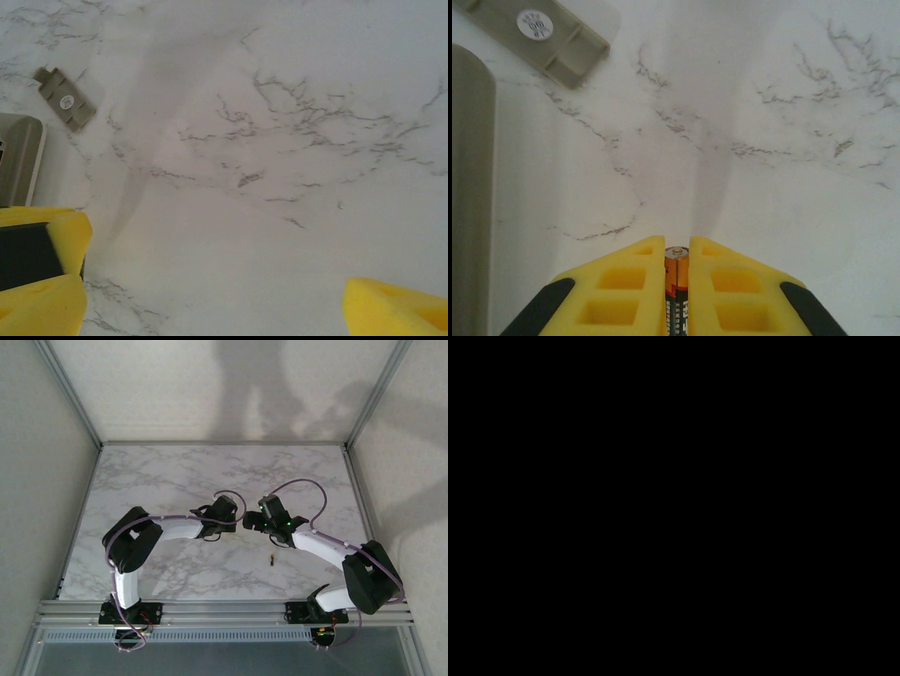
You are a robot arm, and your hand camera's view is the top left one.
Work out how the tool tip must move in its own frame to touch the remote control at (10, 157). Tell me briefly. It's 138 millimetres left, 4 millimetres up and 110 millimetres forward.
